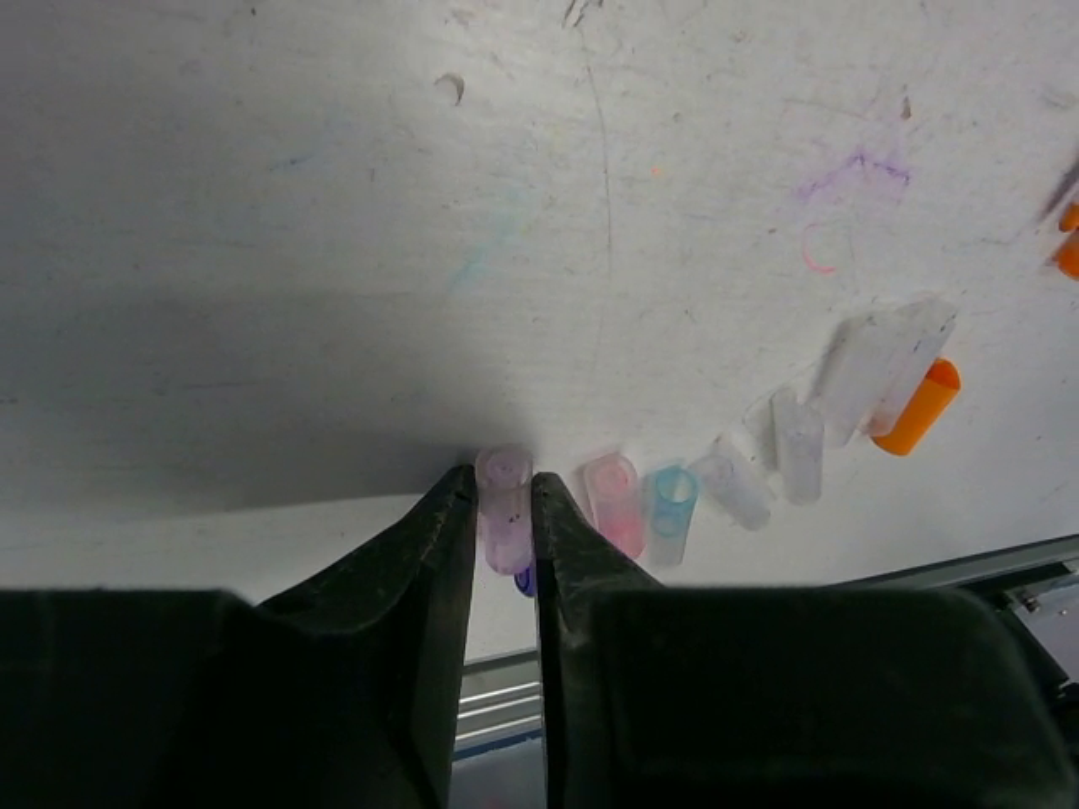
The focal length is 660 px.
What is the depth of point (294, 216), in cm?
9.1
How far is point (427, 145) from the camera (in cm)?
9.0
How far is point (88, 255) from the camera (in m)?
0.086
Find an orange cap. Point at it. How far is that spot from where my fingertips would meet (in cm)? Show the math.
Where the fingertips would meet: pixel (502, 485), depth: about 14.9 cm
Orange cap: pixel (938, 388), depth: about 17.8 cm
Forward = object depth - fingertip depth = 17.8 - 14.9 = 2.9 cm
Right of the fingertips: about 11.7 cm
Down from the fingertips: about -2.3 cm
Distance = sqrt(forward^2 + right^2 + down^2) = sqrt(2.9^2 + 11.7^2 + (-2.3)^2) = 12.3 cm
